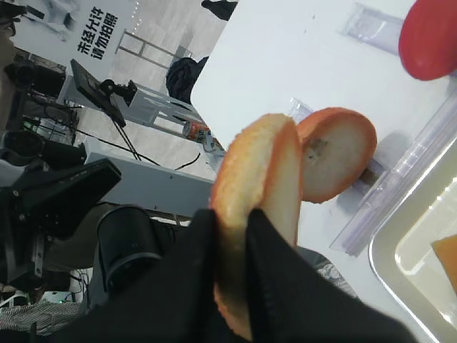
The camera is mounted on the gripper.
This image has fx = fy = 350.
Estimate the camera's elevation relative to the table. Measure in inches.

12.2

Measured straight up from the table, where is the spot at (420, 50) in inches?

2.5

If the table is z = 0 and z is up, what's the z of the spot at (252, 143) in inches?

9.2

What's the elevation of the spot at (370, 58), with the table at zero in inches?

0.0

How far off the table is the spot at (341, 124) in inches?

2.9

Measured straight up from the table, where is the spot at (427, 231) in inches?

0.0

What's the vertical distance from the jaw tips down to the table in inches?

9.1

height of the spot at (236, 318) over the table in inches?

9.0

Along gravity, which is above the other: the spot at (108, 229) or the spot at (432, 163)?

spot at (108, 229)

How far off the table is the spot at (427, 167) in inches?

1.1

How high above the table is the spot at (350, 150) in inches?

1.8

